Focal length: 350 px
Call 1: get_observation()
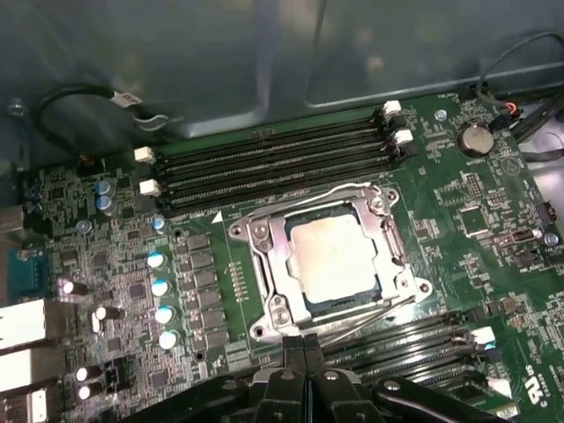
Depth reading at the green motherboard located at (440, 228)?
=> Roughly 8.1 inches.
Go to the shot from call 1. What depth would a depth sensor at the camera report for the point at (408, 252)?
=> Roughly 7.9 inches.
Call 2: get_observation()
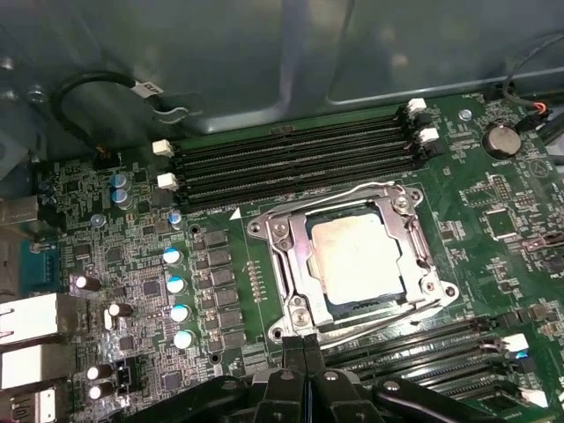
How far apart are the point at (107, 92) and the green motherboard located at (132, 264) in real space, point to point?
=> Roughly 3.3 inches.
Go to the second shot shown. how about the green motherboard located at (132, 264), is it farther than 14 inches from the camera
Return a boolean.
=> False
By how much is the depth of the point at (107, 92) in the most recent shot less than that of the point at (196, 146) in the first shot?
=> 2.0 inches.
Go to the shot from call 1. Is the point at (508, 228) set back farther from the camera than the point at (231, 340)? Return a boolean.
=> True
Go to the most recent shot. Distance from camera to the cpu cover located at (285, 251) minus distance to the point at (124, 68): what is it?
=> Roughly 1.2 inches.
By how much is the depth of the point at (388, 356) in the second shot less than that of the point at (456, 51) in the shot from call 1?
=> 1.1 inches.
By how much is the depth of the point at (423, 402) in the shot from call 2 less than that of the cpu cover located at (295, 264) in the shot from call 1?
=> 3.5 inches.
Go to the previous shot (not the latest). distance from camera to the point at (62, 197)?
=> Roughly 7.7 inches.
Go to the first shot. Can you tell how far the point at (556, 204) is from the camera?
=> Roughly 9.2 inches.
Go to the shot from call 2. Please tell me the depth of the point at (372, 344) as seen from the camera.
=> Roughly 6.8 inches.
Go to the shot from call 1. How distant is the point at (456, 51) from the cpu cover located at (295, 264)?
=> Roughly 6.0 inches.
